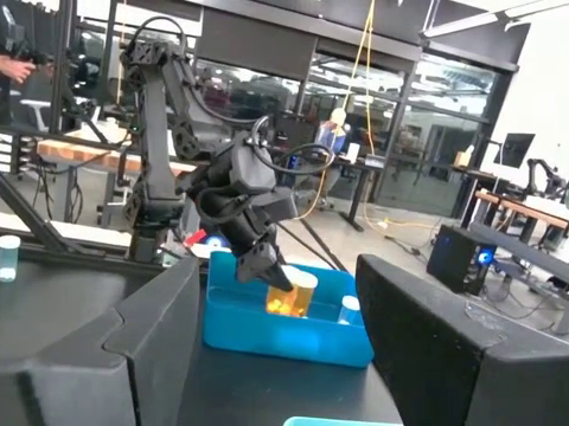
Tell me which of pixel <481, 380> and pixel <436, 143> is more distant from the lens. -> pixel <436, 143>
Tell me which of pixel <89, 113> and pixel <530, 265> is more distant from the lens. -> pixel <530, 265>
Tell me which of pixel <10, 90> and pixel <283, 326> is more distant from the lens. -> pixel <10, 90>
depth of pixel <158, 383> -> approximately 7 cm
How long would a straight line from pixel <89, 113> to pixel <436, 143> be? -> approximately 460 cm
